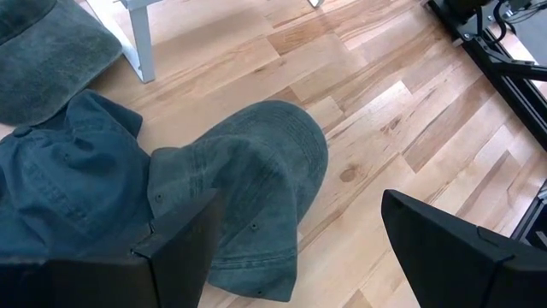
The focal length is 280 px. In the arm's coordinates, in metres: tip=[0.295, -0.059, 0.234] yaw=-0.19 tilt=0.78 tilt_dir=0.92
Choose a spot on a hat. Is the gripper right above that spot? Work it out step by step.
Hat: at (60, 48)
Going straight down, the gripper lands at: (202, 236)
Offset right in the image ≈ -0.165 m
Offset up in the image ≈ 0.182 m
Image right, in the arm's axes = (cos(yaw), sin(yaw)) = (cos(-0.19), sin(-0.19)) = (0.982, -0.189)
Image up, in the arm's axes = (-sin(yaw), cos(yaw)) = (0.189, 0.982)
Move = offset right · image right + offset up · image up = -0.165 · (0.982, -0.189) + 0.182 · (0.189, 0.982) = (-0.128, 0.210) m
Target = tip + move = (0.295, -0.059) + (-0.128, 0.210) = (0.167, 0.151) m
Distance to move = √((-0.128)² + 0.210²) = 0.246 m
Lined up (within 0.02 m)? 0.246 ≥ 0.02, so no
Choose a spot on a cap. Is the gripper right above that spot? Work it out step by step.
Cap: at (74, 162)
Going straight down, the gripper lands at: (202, 236)
Offset right in the image ≈ -0.124 m
Offset up in the image ≈ 0.059 m
Image right, in the arm's axes = (cos(yaw), sin(yaw)) = (cos(-0.19), sin(-0.19)) = (0.982, -0.189)
Image up, in the arm's axes = (-sin(yaw), cos(yaw)) = (0.189, 0.982)
Move = offset right · image right + offset up · image up = -0.124 · (0.982, -0.189) + 0.059 · (0.189, 0.982) = (-0.111, 0.081) m
Target = tip + move = (0.295, -0.059) + (-0.111, 0.081) = (0.184, 0.022) m
Distance to move = √((-0.111)² + 0.081²) = 0.137 m
Lined up (within 0.02 m)? 0.137 ≥ 0.02, so no
